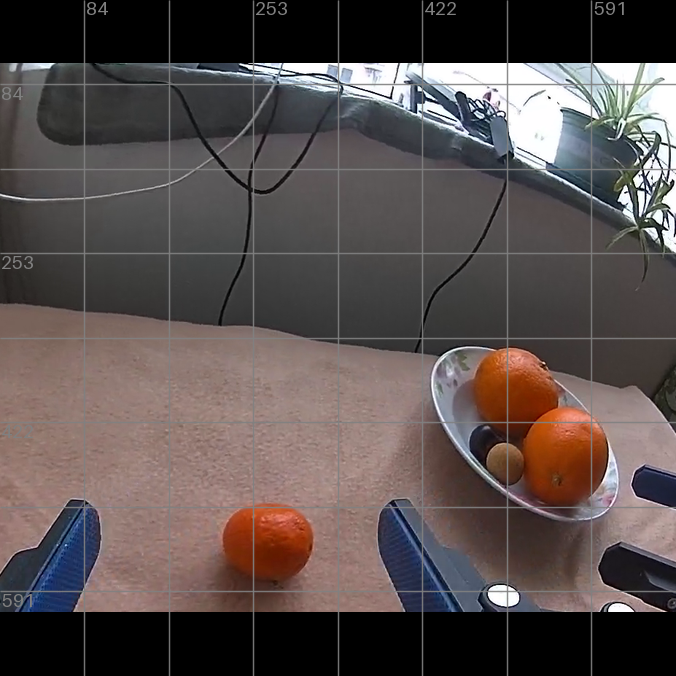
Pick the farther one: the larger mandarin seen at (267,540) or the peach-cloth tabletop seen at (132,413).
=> I'd go with the peach-cloth tabletop.
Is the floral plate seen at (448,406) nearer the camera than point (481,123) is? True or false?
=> True.
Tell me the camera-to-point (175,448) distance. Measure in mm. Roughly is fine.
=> About 235 millimetres from the camera.
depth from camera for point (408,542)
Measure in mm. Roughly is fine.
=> Looks like 92 millimetres.
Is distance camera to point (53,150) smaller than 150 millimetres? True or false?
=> False.
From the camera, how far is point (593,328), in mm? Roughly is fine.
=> Close to 651 millimetres.
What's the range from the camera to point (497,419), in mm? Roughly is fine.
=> It's 318 millimetres away.
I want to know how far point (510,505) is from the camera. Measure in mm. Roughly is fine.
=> It's 281 millimetres away.
